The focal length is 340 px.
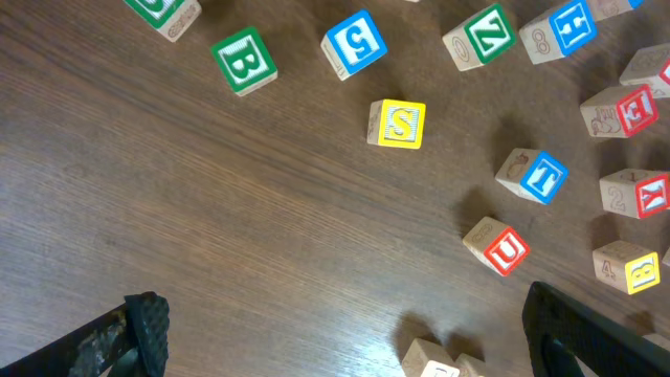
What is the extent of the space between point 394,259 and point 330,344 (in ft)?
0.293

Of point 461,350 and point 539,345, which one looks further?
point 461,350

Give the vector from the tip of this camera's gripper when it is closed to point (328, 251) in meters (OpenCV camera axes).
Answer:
(-0.005, 0.016, 0.173)

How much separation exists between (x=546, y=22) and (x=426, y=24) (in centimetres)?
8.1

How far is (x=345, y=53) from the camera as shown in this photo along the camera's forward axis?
0.213 meters

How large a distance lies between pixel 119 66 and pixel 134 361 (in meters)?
0.214

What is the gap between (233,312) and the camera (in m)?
0.265

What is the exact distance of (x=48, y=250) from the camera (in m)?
0.236

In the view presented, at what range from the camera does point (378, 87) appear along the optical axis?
0.251 meters

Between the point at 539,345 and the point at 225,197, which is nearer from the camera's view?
the point at 539,345

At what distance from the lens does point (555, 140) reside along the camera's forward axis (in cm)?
28.1

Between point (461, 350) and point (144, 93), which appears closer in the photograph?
point (144, 93)

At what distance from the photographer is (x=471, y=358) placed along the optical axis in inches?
11.92

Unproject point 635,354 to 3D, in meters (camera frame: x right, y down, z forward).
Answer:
(0.052, 0.028, 0.058)

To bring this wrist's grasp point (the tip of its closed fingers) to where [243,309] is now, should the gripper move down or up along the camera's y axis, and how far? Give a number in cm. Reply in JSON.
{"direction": "down", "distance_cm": 6.1}

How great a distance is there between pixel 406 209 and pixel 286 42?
15.4 centimetres

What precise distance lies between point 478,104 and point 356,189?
0.384ft

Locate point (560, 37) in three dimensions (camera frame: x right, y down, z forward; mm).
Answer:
(156, -105, 233)

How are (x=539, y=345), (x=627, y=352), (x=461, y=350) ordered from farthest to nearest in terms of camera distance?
(x=461, y=350), (x=539, y=345), (x=627, y=352)

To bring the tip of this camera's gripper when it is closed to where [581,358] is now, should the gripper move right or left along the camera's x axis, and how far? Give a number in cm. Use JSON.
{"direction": "right", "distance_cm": 5.0}

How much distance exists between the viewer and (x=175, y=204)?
244mm

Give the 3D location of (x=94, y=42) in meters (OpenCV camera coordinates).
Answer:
(-0.156, -0.095, 0.218)

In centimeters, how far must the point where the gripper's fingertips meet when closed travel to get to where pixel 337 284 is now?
18.4

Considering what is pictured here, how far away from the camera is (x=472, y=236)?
0.909 ft

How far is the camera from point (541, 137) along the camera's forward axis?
279 mm

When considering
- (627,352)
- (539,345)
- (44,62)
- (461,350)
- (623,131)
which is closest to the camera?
(627,352)

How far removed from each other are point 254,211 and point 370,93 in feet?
0.400
